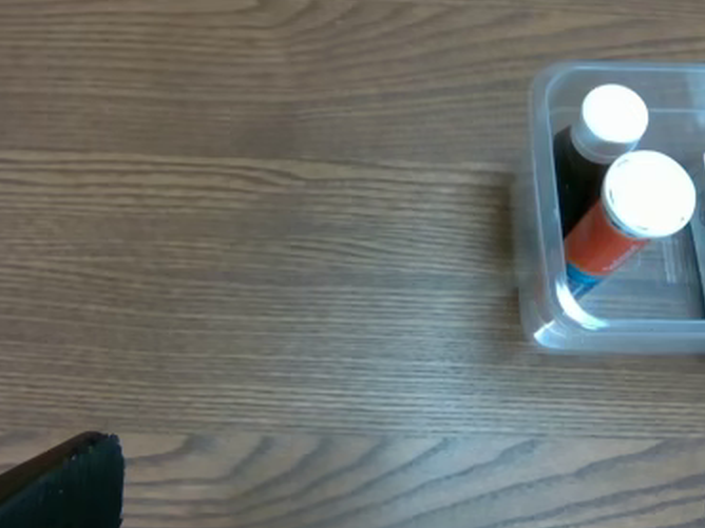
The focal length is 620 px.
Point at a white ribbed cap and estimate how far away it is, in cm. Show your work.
Position in the image: (647, 183)
Edge pixels: (603, 194), (694, 194)
Apparent size = 694 - 603 = 91 px
Real size ~ 3.3 cm
Distance = focal length * real size / apparent size = 620 * 3.3 / 91 = 22.5 cm
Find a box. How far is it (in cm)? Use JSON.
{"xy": [660, 280], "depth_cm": 36.4}
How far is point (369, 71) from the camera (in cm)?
39.8
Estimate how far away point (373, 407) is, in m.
0.33
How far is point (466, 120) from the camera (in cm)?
39.1
